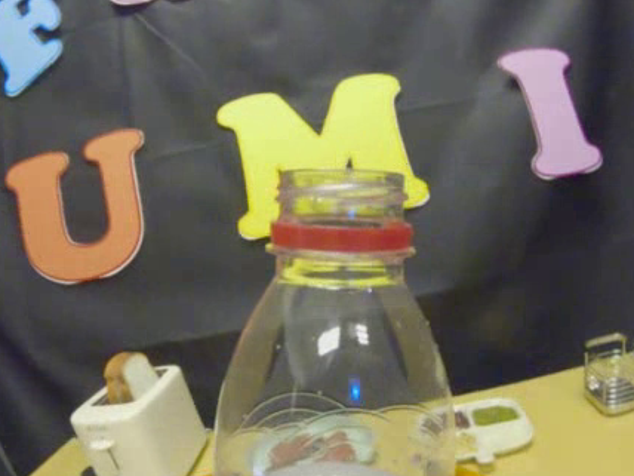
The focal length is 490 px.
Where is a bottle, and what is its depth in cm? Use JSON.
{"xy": [335, 460], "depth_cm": 9.4}
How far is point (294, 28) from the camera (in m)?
0.80
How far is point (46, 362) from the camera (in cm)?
85.3
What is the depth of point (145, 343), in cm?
84.9
